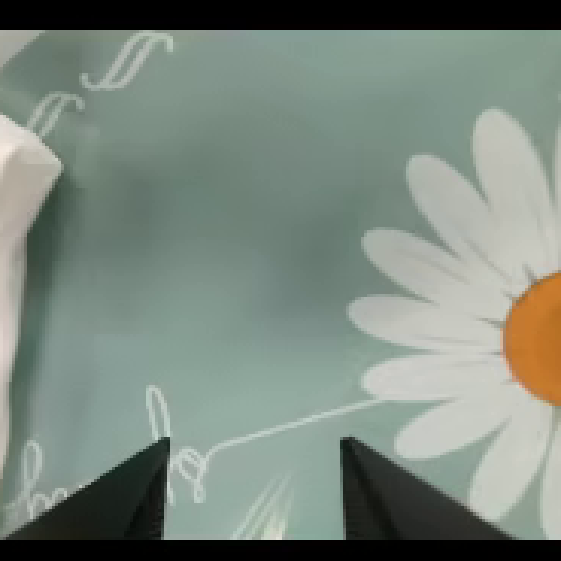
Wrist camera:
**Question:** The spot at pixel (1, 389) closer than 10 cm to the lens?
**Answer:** No

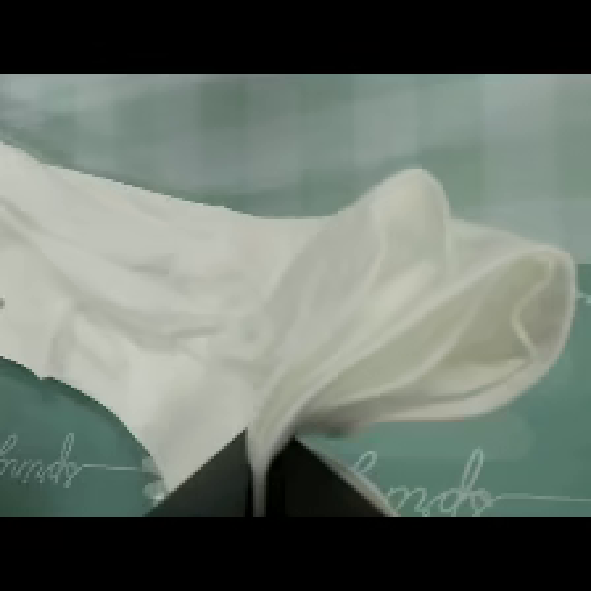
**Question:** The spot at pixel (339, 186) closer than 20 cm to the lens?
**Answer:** No

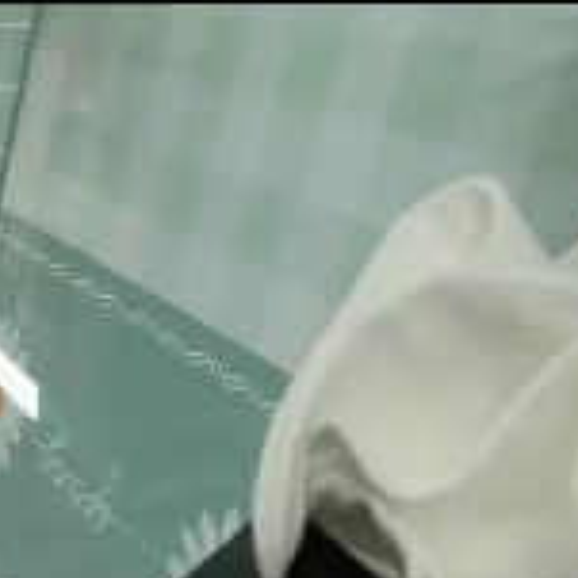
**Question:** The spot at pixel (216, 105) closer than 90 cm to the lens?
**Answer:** Yes

